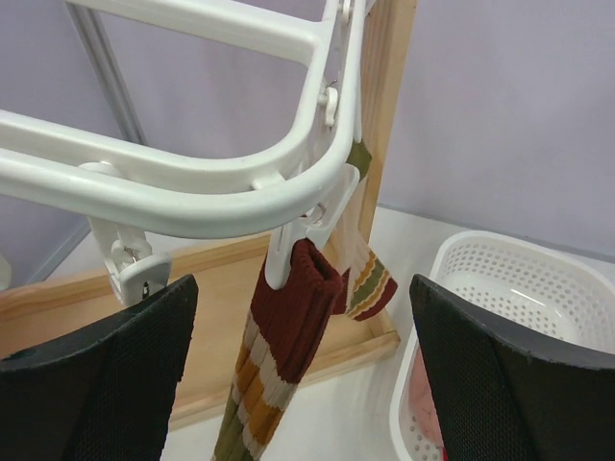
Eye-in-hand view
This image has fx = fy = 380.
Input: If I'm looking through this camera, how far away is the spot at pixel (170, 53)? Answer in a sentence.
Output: From the look of it, the spot at pixel (170, 53) is 62.5 cm from the camera.
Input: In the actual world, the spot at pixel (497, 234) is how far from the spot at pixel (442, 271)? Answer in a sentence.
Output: From the spot at pixel (497, 234) to the spot at pixel (442, 271) it is 9.5 cm.
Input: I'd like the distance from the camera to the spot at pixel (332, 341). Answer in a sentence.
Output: The estimated depth of the spot at pixel (332, 341) from the camera is 51.9 cm.
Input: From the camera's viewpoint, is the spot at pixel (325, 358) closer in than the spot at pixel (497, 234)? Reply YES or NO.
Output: YES
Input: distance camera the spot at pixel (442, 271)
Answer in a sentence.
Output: In camera coordinates, the spot at pixel (442, 271) has a depth of 54.5 cm.
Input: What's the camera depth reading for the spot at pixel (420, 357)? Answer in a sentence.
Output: The distance between the lens and the spot at pixel (420, 357) is 49.0 cm.
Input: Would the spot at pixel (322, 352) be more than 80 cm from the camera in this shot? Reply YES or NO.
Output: NO
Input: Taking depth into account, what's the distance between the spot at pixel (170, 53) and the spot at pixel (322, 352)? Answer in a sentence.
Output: A string stretched from the spot at pixel (170, 53) to the spot at pixel (322, 352) would measure 54.0 cm.
